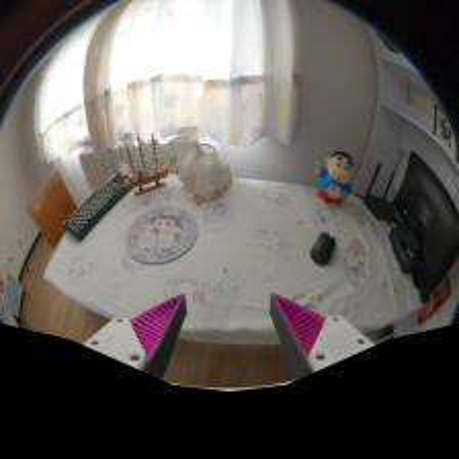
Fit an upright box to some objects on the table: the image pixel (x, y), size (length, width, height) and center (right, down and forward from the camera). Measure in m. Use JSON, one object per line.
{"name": "black computer mouse", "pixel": [322, 248], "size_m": [0.110, 0.064, 0.029], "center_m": [0.276, 0.056, 0.476]}

